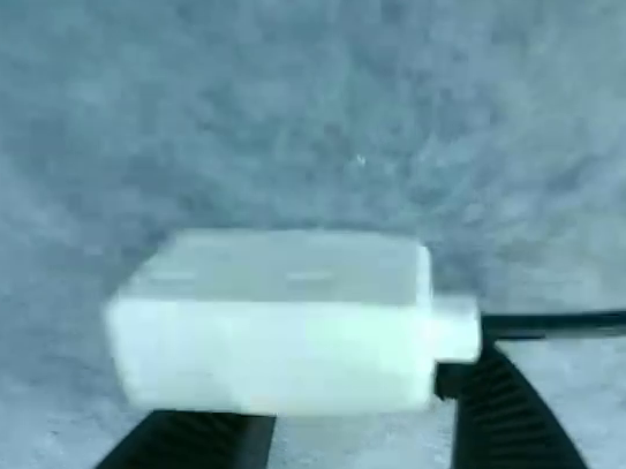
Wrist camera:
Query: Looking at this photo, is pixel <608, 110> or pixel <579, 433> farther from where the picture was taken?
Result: pixel <579, 433>
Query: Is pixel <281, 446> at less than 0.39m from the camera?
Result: yes
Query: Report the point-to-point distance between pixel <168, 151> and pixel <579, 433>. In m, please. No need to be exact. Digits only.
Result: 0.13
